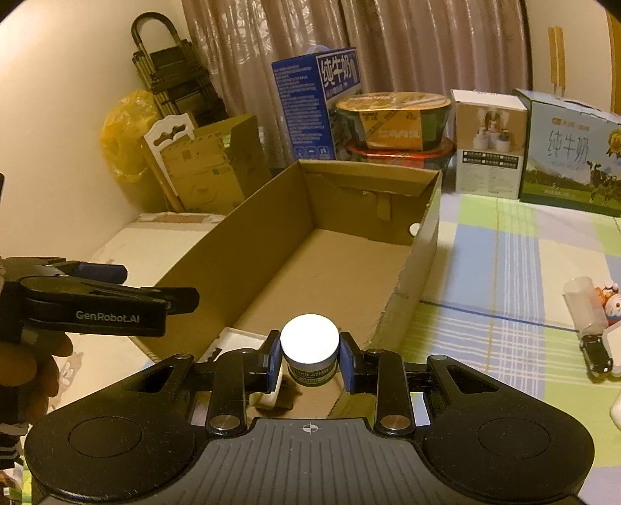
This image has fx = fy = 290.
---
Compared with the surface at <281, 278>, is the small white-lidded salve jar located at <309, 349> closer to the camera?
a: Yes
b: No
a: Yes
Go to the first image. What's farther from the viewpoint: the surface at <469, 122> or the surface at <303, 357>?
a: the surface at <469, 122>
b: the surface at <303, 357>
a: the surface at <469, 122>
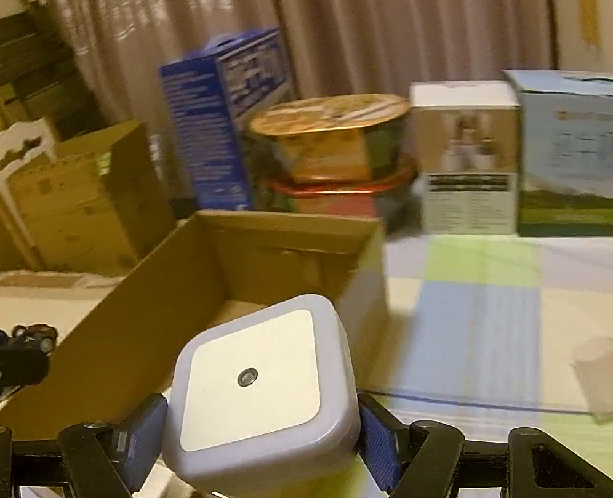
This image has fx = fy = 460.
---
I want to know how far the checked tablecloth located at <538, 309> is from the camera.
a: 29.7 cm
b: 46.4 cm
b: 46.4 cm
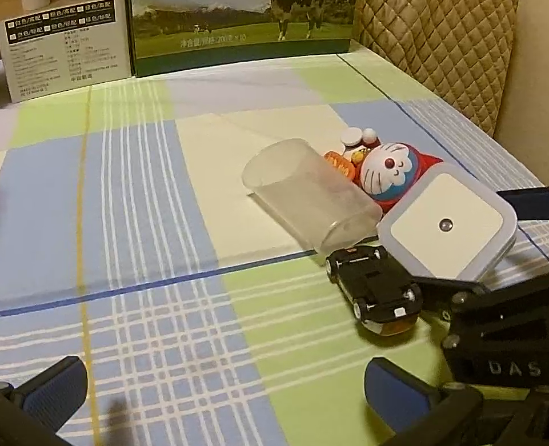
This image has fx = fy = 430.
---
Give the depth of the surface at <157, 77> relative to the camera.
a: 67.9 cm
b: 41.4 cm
b: 41.4 cm
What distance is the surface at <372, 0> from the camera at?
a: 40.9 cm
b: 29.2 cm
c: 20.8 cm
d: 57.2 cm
d: 57.2 cm
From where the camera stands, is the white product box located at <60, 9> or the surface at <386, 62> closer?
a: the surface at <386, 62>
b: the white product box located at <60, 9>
b: the white product box located at <60, 9>
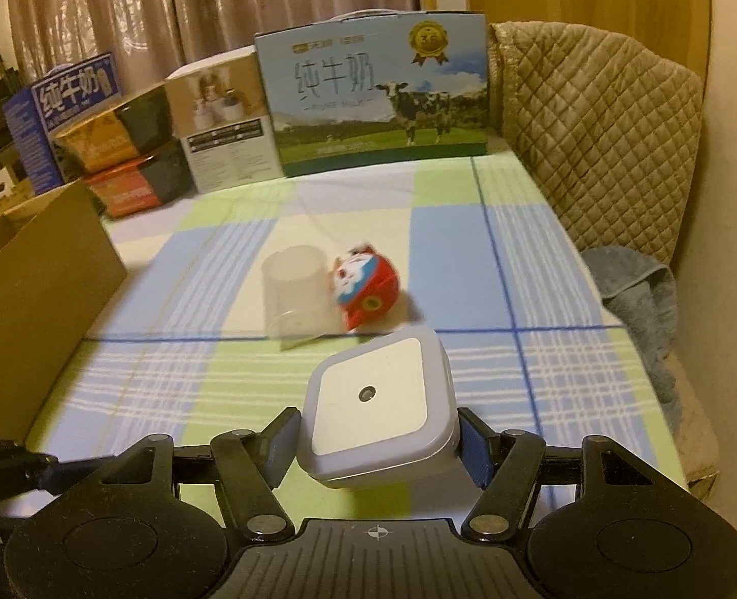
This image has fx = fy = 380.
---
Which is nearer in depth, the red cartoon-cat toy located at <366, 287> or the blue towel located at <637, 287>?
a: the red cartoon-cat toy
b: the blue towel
a: the red cartoon-cat toy
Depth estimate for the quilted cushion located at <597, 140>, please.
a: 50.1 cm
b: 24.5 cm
a: 50.1 cm
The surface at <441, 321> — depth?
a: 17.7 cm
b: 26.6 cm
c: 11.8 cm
b: 26.6 cm
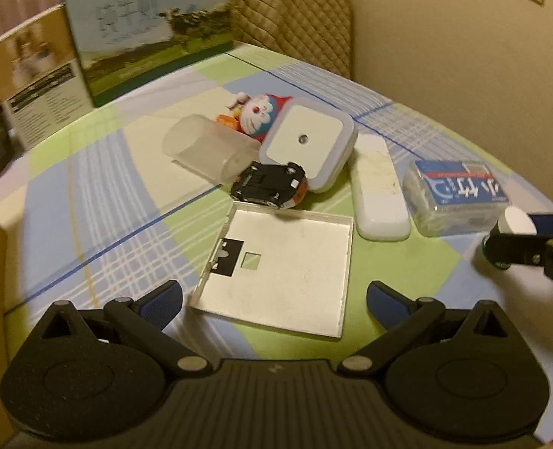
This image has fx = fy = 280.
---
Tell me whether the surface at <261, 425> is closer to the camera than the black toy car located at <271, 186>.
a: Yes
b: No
a: Yes
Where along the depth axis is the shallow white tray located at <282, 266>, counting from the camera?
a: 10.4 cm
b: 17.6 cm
b: 17.6 cm
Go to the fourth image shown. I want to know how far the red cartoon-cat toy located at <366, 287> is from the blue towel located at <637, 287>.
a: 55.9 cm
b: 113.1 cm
a: 55.9 cm
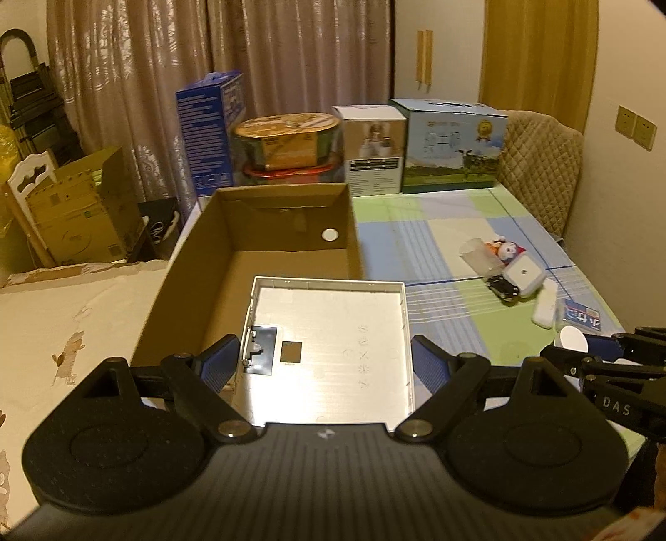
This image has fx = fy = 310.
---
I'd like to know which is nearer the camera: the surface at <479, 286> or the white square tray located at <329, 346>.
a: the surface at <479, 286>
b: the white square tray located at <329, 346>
b: the white square tray located at <329, 346>
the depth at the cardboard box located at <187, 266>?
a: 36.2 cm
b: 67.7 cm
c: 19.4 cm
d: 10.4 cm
a: 36.2 cm
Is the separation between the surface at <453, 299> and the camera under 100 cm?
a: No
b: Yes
b: Yes
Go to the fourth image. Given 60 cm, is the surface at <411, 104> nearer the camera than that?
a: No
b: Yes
b: Yes
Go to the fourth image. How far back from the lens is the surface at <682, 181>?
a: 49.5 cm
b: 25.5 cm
a: 49.5 cm
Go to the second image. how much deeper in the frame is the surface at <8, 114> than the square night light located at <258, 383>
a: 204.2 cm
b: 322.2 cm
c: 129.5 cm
c: 129.5 cm
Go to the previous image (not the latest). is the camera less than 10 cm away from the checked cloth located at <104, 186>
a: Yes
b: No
b: No
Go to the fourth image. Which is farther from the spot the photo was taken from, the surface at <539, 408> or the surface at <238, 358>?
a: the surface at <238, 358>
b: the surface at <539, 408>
a: the surface at <238, 358>
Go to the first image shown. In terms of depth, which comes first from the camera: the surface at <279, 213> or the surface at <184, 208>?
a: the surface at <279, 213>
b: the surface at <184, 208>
a: the surface at <279, 213>
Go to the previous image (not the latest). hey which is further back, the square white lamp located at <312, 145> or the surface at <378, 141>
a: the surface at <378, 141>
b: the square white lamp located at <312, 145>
a: the surface at <378, 141>
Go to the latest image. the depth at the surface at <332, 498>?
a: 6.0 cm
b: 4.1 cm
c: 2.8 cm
b: 4.1 cm
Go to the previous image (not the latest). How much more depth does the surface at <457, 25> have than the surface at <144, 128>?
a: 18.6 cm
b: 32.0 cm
a: 18.6 cm
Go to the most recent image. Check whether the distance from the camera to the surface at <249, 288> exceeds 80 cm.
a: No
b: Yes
a: No
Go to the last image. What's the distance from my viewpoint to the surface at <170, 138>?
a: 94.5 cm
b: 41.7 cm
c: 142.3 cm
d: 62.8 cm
c: 142.3 cm
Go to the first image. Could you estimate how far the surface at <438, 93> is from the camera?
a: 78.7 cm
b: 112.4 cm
b: 112.4 cm
